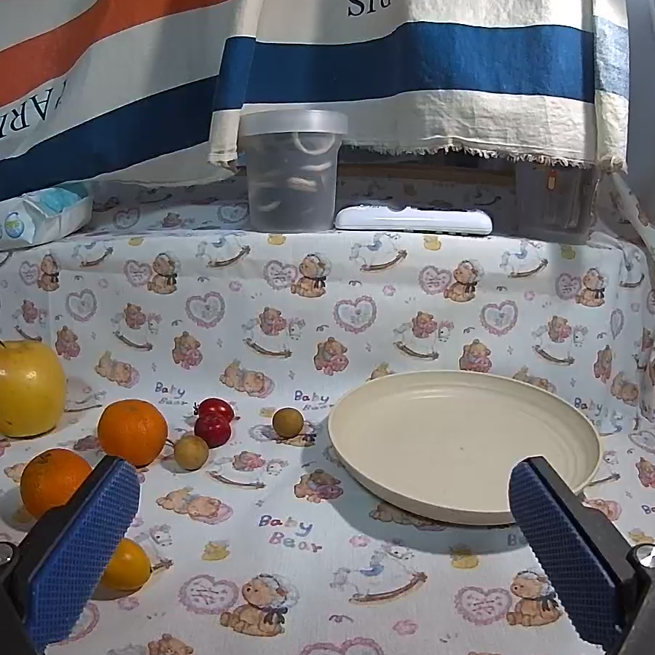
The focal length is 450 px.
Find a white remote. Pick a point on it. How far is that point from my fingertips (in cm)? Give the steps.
Where the fingertips would meet: pixel (329, 452), depth ≈ 12.9 cm
White remote: pixel (375, 214), depth ≈ 38.6 cm
Forward = object depth − fingertip depth = 38.6 − 12.9 = 25.7 cm
Right of the fingertips ≈ 4.3 cm
Down from the fingertips ≈ -13.8 cm
Straight-line distance = √(forward² + right² + down²) = √(25.7² + 4.3² + (-13.8)²) = 29.5 cm
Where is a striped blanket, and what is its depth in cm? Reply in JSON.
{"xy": [31, 14], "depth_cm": 31.5}
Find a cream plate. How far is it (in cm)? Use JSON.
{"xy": [436, 441], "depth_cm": 31.3}
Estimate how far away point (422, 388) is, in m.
0.38
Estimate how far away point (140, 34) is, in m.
0.33
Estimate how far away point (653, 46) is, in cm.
30.6
